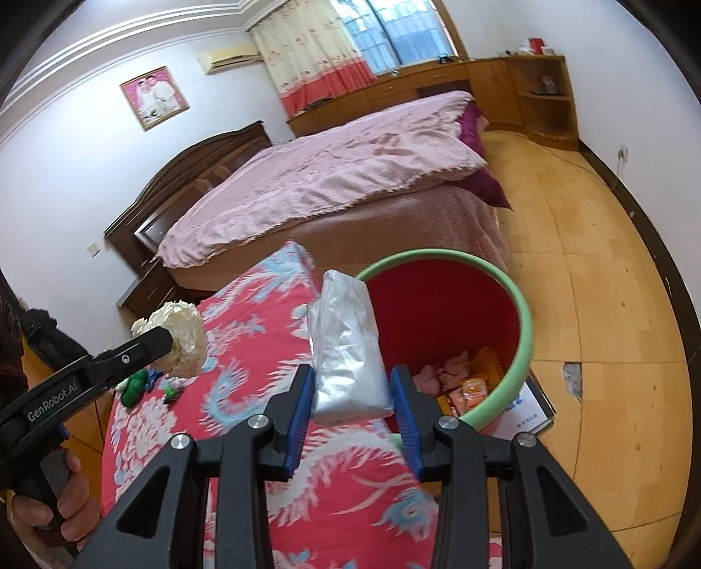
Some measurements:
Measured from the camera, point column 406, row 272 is 0.36 m away.
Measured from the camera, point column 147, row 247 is 1.59 m away.
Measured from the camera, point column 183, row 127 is 1.77 m away.
